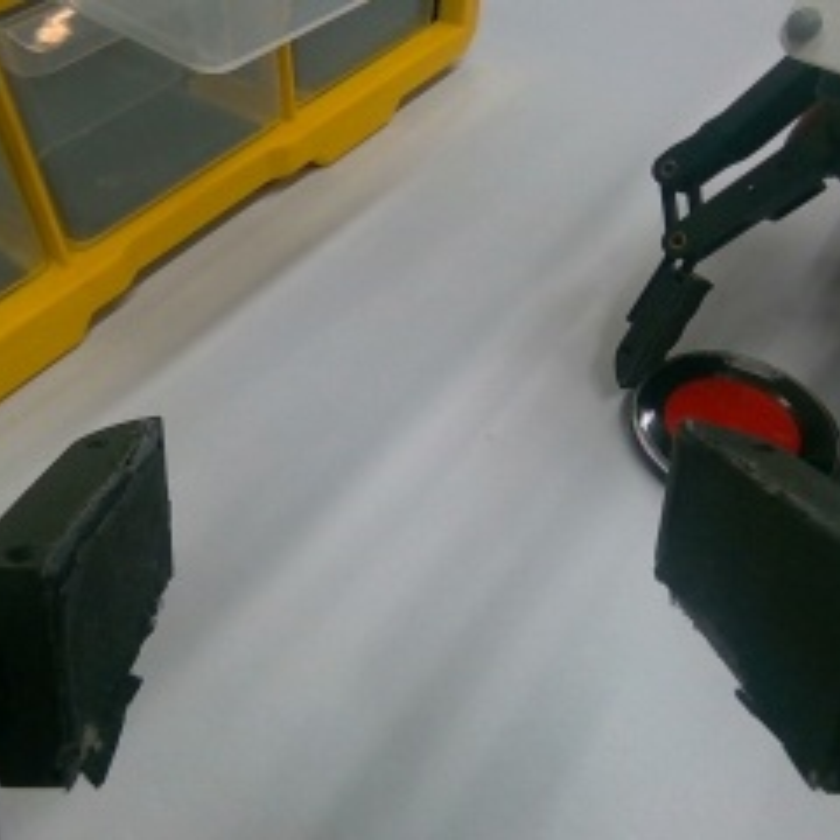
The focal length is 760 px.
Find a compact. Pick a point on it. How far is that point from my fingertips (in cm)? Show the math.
Where the fingertips would meet: at (414, 470), depth: about 11.4 cm
Compact: at (719, 390), depth: about 24.6 cm
Ahead = object depth - fingertip depth = 24.6 - 11.4 = 13.2 cm
Right of the fingertips: about 11.0 cm
Down from the fingertips: about -1.7 cm
Straight-line distance = sqrt(ahead^2 + right^2 + down^2) = sqrt(13.2^2 + 11.0^2 + (-1.7)^2) = 17.3 cm
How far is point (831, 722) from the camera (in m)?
0.070
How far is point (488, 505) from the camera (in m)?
0.234
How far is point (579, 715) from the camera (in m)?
0.193
